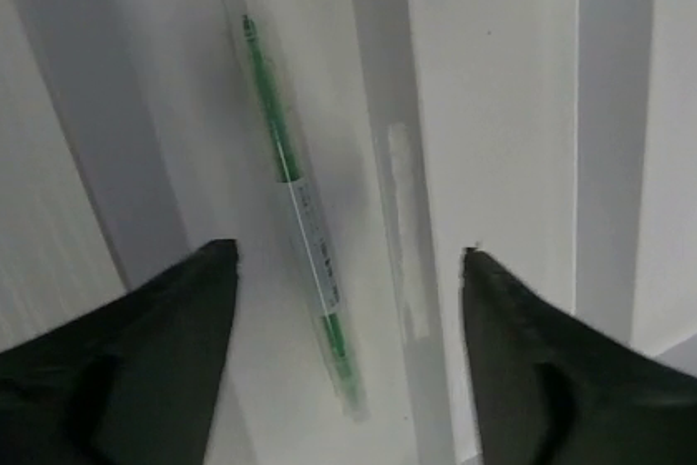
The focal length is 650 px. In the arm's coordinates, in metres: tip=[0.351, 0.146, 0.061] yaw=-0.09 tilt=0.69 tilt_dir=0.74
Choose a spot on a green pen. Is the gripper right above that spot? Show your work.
Green pen: at (292, 198)
Going straight down, the gripper lands at: (272, 191)
Offset right in the picture ≈ 0.006 m
Offset up in the picture ≈ -0.003 m
Picture right, in the arm's axes = (cos(yaw), sin(yaw)) = (cos(-0.09), sin(-0.09)) = (0.996, -0.090)
Picture up, in the arm's axes = (-sin(yaw), cos(yaw)) = (0.090, 0.996)
Move = offset right × picture right + offset up × picture up = 0.006 × (0.996, -0.090) + (-0.003) × (0.090, 0.996) = (0.006, -0.004) m
New position = tip + move = (0.351, 0.146) + (0.006, -0.004) = (0.357, 0.142) m
Distance to move = √(0.006² + (-0.004)²) = 0.007 m
Lined up (within 0.02 m)? 0.007 < 0.02, so yes
